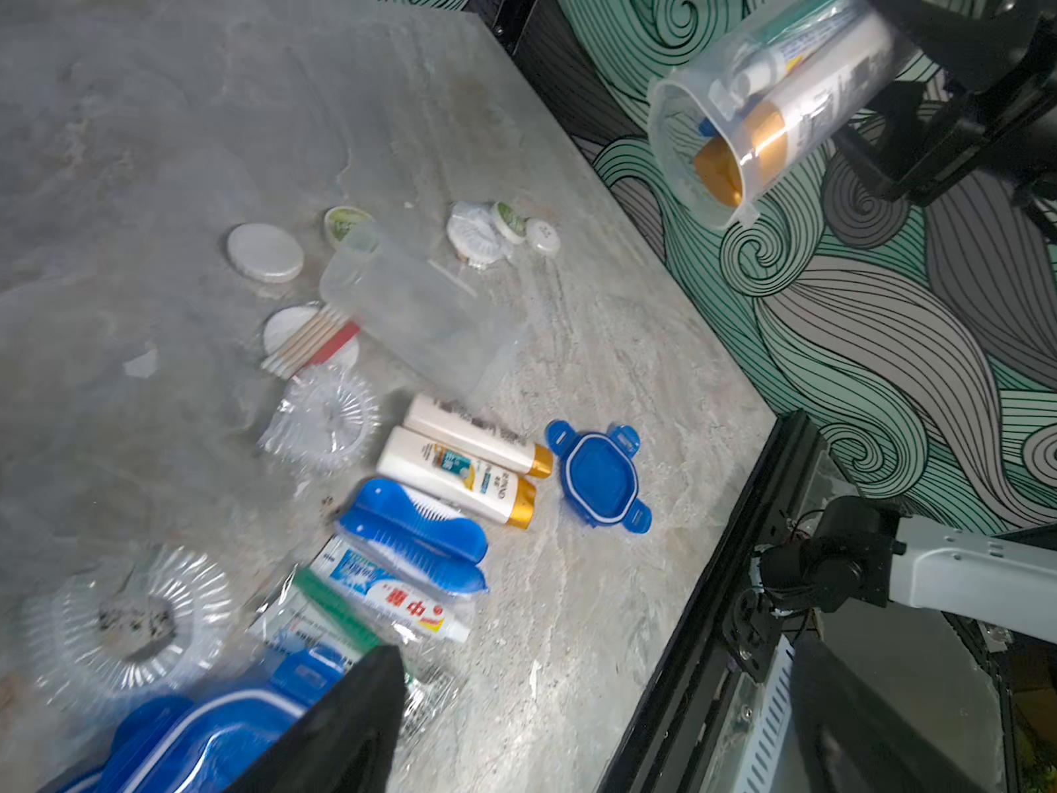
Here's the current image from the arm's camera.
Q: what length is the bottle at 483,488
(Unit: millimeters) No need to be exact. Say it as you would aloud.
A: one hundred sixteen millimetres
